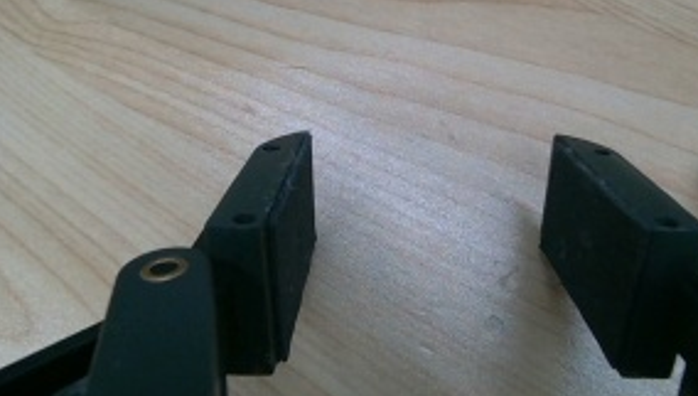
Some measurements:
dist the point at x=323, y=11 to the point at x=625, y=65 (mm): 77
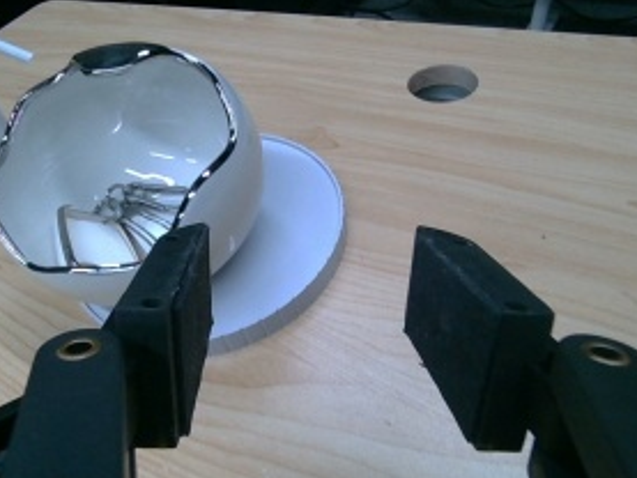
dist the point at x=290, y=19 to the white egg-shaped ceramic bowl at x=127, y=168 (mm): 269
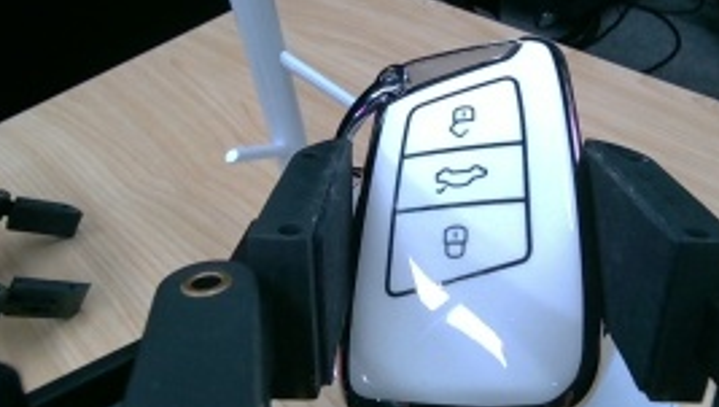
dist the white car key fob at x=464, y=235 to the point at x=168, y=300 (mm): 48
